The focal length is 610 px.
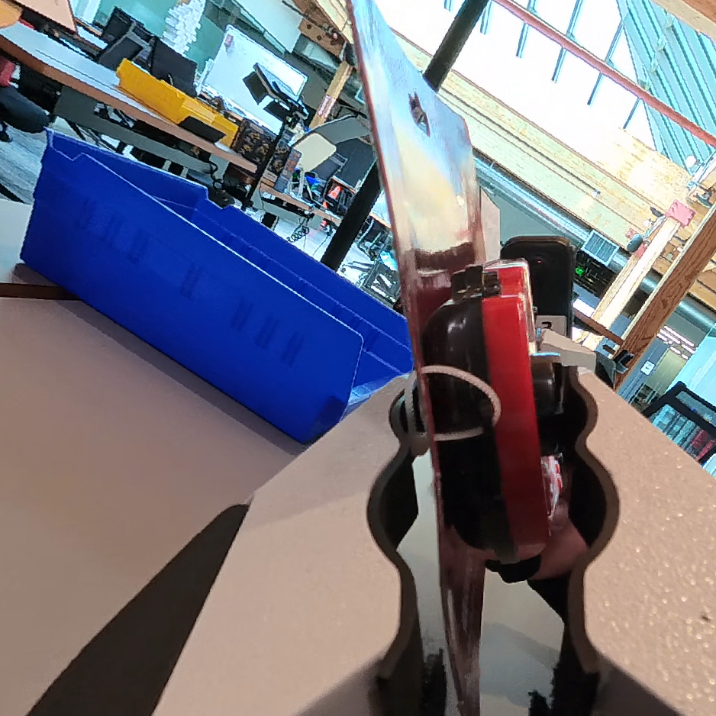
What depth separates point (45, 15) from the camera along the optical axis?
0.455m

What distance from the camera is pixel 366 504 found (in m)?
0.093

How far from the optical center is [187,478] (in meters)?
0.382

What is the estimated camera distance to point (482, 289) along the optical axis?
0.384 ft

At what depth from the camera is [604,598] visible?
2.72 inches

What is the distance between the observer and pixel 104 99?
2267 millimetres

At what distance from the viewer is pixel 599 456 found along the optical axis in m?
0.096

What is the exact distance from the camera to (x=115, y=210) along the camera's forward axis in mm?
527

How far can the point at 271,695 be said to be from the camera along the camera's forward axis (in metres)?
0.066
